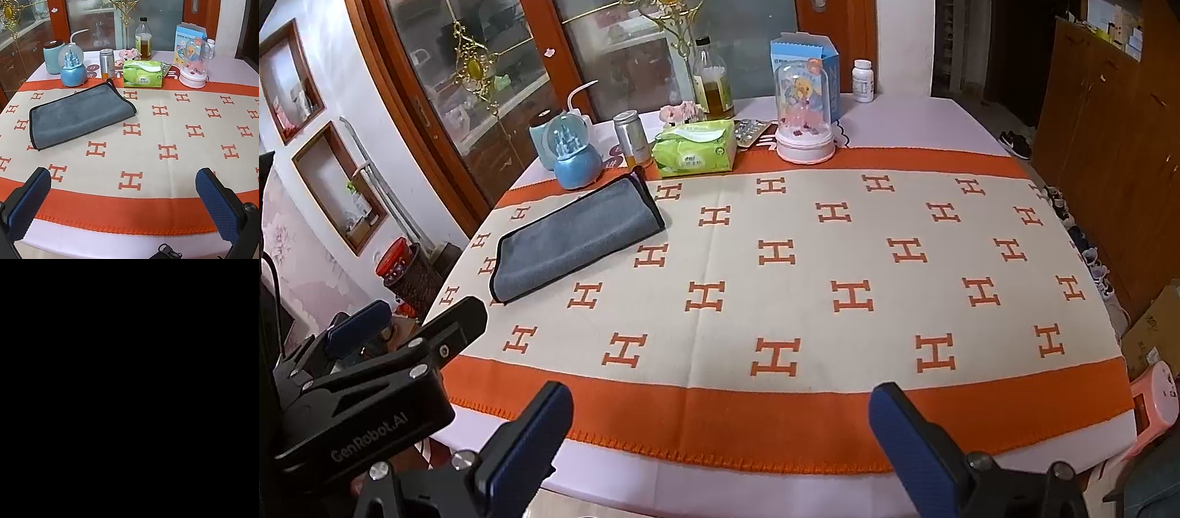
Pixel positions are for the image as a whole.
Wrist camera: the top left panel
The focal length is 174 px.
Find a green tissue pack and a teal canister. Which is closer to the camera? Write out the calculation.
Green tissue pack: pixel (142, 74), depth: about 56.2 cm
Teal canister: pixel (52, 55), depth: about 64.9 cm
Depths: 56.2 < 64.9
Closer: green tissue pack
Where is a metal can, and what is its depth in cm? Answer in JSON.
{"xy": [107, 63], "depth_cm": 60.0}
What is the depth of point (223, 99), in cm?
54.4
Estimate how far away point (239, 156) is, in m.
0.37
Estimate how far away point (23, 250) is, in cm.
74.5
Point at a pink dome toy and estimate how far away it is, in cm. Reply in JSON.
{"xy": [194, 64], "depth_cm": 55.3}
